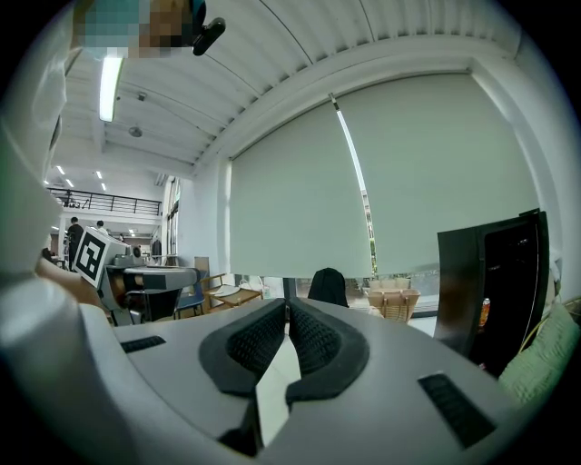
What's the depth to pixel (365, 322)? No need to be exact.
6 cm.
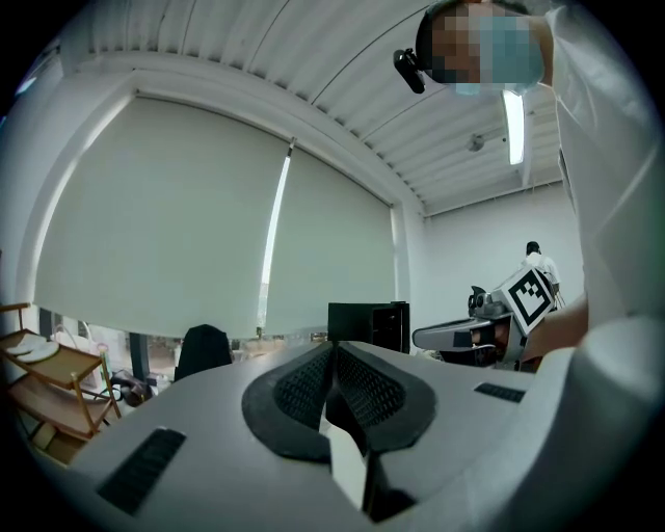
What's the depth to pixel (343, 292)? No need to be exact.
146 cm.
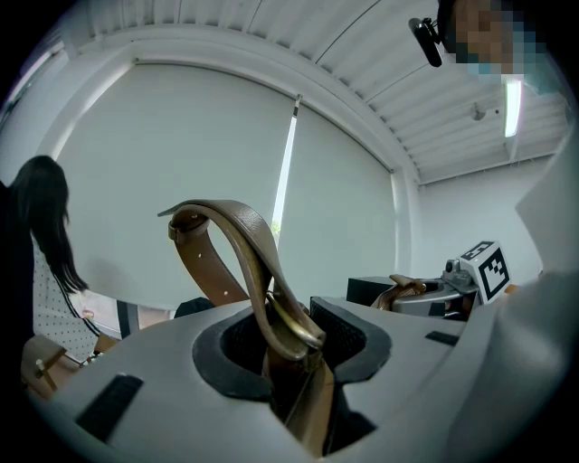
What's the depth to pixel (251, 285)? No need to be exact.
8 cm.
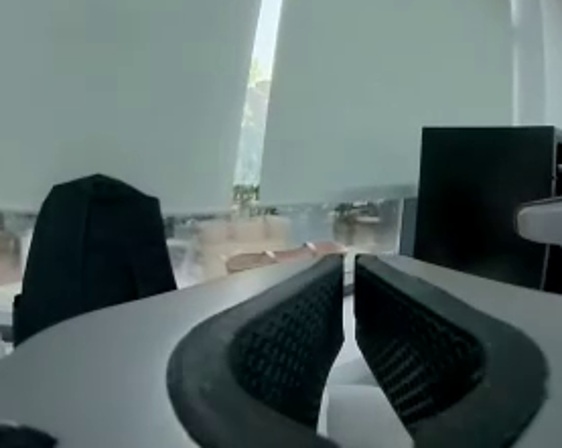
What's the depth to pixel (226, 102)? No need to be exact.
75 cm.
